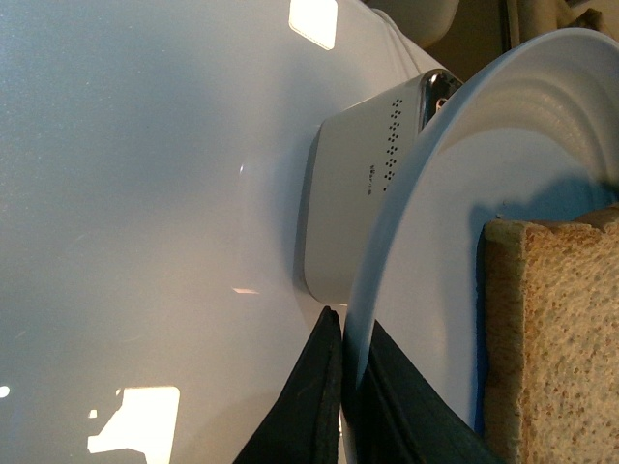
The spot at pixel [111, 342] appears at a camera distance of 35.2 cm.
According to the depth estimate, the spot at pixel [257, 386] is 44.0 cm from the camera.
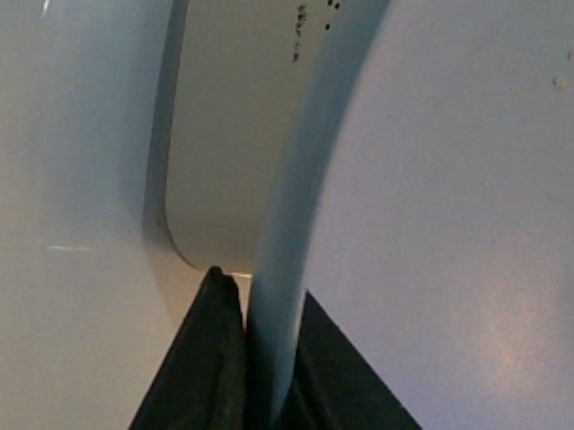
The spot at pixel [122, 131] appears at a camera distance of 46.6 cm.
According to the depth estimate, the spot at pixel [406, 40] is 12.2 cm from the camera.
